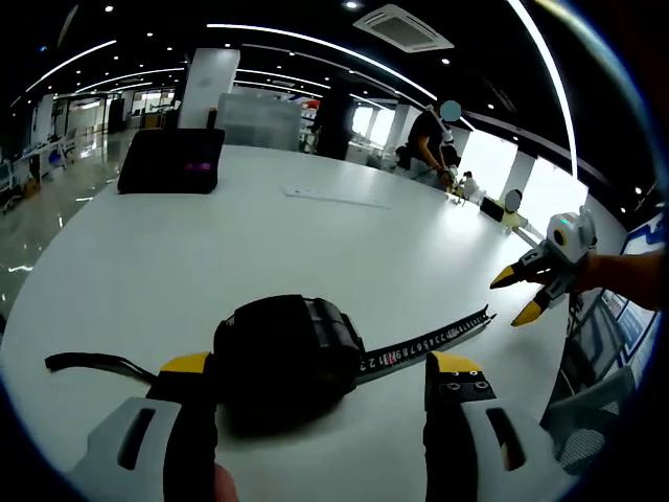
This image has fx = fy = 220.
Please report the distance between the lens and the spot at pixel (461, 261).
0.439 meters.
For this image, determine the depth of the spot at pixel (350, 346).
0.100 meters.
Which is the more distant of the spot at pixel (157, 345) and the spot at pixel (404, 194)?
The spot at pixel (404, 194).
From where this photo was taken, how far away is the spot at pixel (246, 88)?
4.564 meters.
